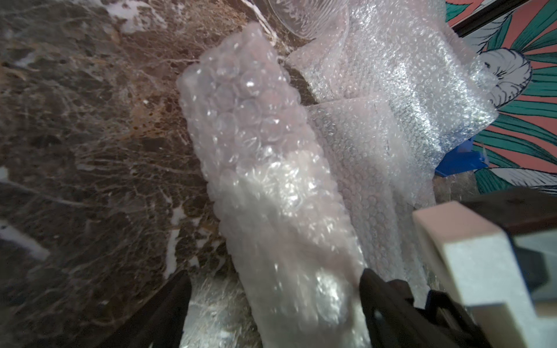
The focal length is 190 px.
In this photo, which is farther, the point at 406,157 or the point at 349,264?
the point at 406,157

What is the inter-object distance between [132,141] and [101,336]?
9.6cm

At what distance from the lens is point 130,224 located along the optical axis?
0.11 m

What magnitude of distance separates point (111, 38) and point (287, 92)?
116mm

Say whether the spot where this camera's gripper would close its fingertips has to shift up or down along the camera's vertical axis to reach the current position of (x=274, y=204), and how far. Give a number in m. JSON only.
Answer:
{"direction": "up", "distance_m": 0.034}

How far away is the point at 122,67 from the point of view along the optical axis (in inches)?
4.82

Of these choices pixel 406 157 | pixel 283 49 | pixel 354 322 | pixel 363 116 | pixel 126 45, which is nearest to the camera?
pixel 354 322

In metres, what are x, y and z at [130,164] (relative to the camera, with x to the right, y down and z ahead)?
(-0.084, -0.002, 0.116)

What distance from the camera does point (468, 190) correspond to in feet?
1.45

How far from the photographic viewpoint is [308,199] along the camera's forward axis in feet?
0.33

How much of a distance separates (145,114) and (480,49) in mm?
814

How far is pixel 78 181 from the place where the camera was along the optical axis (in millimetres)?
102

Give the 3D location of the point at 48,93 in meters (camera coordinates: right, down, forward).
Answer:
(-0.118, -0.037, 0.102)

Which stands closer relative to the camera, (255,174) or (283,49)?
(255,174)

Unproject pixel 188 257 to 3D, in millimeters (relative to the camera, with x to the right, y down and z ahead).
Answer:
(-53, 52, 123)

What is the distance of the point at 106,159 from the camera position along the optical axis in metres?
0.11

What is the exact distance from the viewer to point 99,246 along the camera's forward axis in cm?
10.2

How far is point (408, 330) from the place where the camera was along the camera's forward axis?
0.06m

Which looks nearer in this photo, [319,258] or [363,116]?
[319,258]

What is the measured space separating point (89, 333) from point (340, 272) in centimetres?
12.5

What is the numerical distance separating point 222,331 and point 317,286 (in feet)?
0.25

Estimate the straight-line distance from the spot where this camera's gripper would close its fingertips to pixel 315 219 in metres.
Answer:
0.03

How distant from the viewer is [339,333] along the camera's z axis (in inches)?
3.65

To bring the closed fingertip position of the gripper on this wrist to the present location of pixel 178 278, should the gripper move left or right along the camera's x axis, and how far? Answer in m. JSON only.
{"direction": "left", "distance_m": 0.042}

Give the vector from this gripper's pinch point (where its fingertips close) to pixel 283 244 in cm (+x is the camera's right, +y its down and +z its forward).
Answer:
(0.5, -1.5, 0.2)

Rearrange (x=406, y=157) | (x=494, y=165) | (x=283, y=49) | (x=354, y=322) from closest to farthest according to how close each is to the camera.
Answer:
1. (x=354, y=322)
2. (x=283, y=49)
3. (x=406, y=157)
4. (x=494, y=165)

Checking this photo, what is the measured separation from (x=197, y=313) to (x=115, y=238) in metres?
0.06
